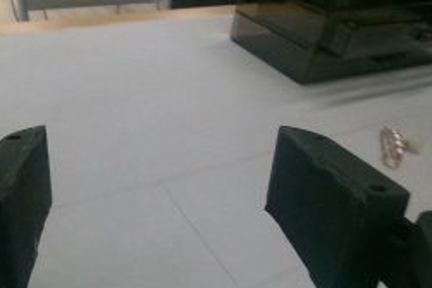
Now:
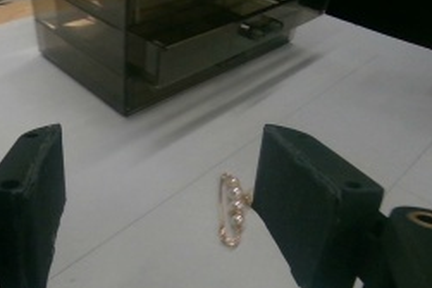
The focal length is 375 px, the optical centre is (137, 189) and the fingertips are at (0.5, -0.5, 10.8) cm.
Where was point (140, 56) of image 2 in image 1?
[328, 38]
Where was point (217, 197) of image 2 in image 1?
[378, 141]
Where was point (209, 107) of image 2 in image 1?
[369, 91]
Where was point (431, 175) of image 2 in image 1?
out of view
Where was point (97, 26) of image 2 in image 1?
[299, 13]
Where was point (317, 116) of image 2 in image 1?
out of view
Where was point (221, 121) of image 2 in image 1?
[381, 100]
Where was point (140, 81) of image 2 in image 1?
[325, 55]
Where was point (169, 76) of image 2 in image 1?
[354, 51]
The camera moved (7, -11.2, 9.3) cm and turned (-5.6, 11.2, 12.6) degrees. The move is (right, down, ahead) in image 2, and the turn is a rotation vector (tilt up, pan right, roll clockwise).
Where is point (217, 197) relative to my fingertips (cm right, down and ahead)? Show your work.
Match in image 1: (378, 141)
Lens distortion: small
With the camera's turn undone = (378, 141) rotated by (5.6, -11.2, -12.6) degrees = (271, 69)
Shift in y = 69 - 197 = -128 px
Pixels from centre = 69 - 189 = -120 px
Depth = (focal length × move down - pixels from centre × move ahead) / shift = (375 × (-11.2) - (-120) × 9.3) / (-128) = (-4200 - (-1116)) / (-128) = -3084 / (-128) = 24.1 cm
Right of the camera = (x - centre x) × depth / focal length = (217 - 137) × 24.1 / 375 = 5.1 cm
Down from the camera = (y - centre y) × depth / focal length = (197 - 189) × 24.1 / 375 = 0.5 cm
From the fingertips = (right, down, depth) - fingertips = (5.1, 0.5, 24.1) - (0.5, -0.5, 10.8) = (4.6, 1.0, 13.3) cm
Between the fingers? no
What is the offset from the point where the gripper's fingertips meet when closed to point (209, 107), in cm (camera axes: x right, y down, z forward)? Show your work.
Match in image 1: (369, 91)
Lens distortion: small
With the camera's turn undone = (369, 91) rotated by (5.6, -11.2, -12.6) degrees = (256, 23)
Shift in y = 23 - 107 = -84 px
Pixels from centre = 23 - 189 = -166 px
Depth = (focal length × move down - pixels from centre × move ahead) / shift = (375 × (-11.2) - (-166) × 9.3) / (-84) = (-4200 - (-1543.8)) / (-84) = -2656.2 / (-84) = 31.6 cm
Right of the camera = (x - centre x) × depth / focal length = (209 - 137) × 31.6 / 375 = 6.1 cm
Down from the camera = (y - centre y) × depth / focal length = (107 - 189) × 31.6 / 375 = -6.9 cm
From the fingertips = (right, down, depth) - fingertips = (6.1, -6.9, 31.6) - (0.5, -0.5, 10.8) = (5.6, -6.4, 20.8) cm
Between the fingers? no
